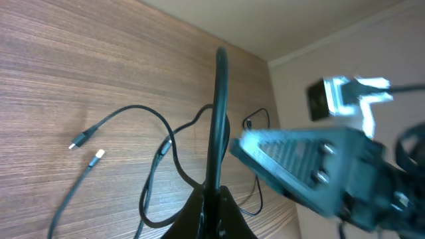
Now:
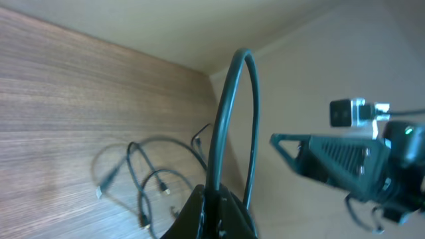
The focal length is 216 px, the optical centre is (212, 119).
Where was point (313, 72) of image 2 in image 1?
[388, 63]
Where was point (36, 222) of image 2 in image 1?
[110, 159]
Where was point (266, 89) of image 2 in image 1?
hidden
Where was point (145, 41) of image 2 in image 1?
[211, 20]
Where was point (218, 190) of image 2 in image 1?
on the gripper
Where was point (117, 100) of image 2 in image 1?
[181, 72]
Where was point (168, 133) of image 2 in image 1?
hidden
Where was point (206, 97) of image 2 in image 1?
[262, 83]
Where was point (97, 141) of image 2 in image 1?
[161, 105]
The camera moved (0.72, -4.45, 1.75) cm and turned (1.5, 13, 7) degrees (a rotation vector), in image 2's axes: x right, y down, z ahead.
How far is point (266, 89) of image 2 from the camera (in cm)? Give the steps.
Match in image 1: hidden, so can't triangulate
Depth by eye ≈ 84.0 cm
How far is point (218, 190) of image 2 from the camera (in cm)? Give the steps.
Match in image 1: it moves with the camera, so can't triangulate
Depth by eye ≈ 8.5 cm
